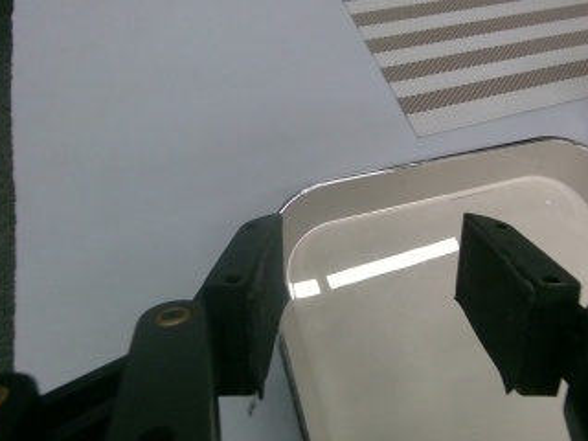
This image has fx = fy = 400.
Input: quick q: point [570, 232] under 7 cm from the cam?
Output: No
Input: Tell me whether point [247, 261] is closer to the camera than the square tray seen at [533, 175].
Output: Yes
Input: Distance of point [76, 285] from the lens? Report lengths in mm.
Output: Roughly 162 mm
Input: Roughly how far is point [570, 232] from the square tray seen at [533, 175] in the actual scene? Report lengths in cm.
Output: Roughly 3.0 cm
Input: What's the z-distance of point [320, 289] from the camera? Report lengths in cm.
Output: Roughly 15.6 cm
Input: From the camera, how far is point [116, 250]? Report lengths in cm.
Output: Roughly 16.9 cm
